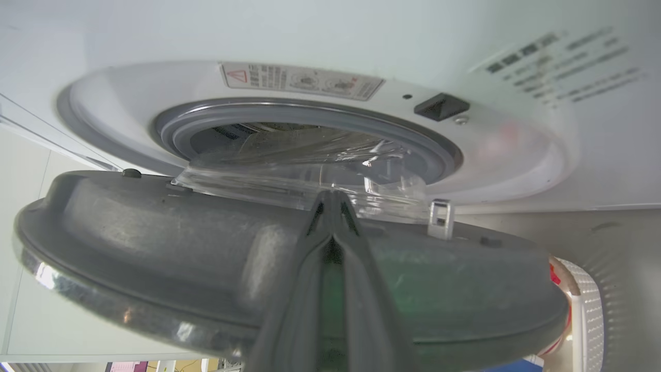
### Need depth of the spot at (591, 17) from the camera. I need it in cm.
6.1 cm

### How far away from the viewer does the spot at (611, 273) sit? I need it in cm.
39.1 cm

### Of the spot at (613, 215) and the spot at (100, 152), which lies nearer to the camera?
The spot at (100, 152)

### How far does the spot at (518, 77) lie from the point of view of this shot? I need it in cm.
9.0 cm

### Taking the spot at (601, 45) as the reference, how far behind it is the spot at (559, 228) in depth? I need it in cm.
38.7 cm

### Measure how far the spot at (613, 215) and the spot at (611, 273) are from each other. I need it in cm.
9.4 cm

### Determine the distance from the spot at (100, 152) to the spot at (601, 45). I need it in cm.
36.7 cm

